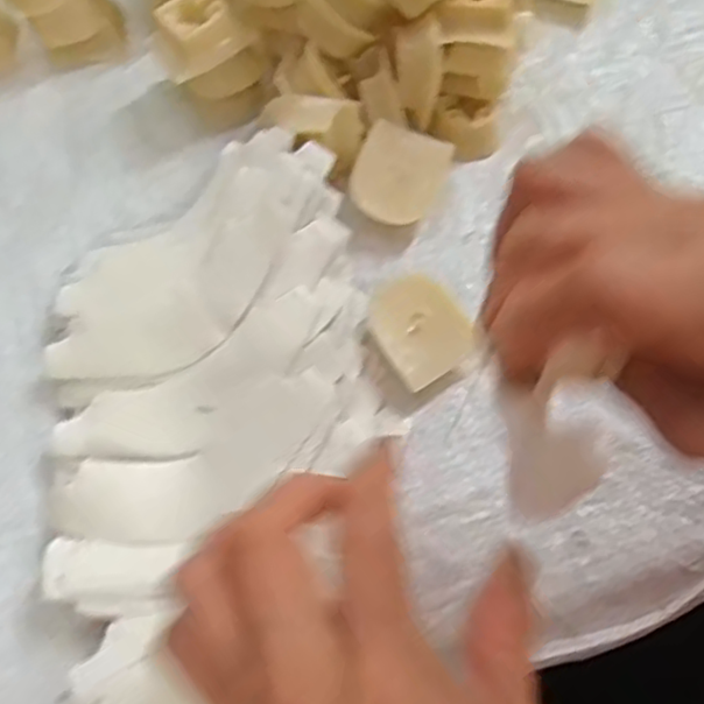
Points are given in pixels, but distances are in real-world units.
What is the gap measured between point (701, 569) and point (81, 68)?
1.243 feet

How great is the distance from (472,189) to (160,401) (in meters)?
0.183

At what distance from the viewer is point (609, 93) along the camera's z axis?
0.388 metres

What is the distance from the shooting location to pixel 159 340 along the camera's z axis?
12.35 inches

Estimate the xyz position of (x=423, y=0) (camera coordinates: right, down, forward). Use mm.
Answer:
(31, -152, 323)

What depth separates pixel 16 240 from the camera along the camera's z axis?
1.178 feet

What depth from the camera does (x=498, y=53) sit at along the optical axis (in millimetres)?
343

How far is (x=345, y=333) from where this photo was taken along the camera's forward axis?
1.079 feet

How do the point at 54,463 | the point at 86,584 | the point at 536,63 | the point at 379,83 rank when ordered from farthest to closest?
1. the point at 536,63
2. the point at 379,83
3. the point at 54,463
4. the point at 86,584

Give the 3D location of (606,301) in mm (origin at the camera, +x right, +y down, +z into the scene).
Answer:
(52, -10, 151)

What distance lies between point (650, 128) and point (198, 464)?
0.279 m

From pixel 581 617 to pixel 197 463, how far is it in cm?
16.2

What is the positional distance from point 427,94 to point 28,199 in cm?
19.5

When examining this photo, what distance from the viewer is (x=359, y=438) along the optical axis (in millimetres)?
310

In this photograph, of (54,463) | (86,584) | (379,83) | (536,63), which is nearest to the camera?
(86,584)

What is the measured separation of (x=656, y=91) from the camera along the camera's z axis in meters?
0.390

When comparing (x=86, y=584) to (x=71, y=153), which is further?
(x=71, y=153)

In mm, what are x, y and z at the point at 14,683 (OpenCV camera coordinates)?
(-120, 119, 279)

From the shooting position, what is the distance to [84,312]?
0.325 m

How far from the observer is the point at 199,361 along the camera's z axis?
310 mm

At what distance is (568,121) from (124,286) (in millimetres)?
234

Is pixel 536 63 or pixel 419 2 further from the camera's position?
pixel 536 63
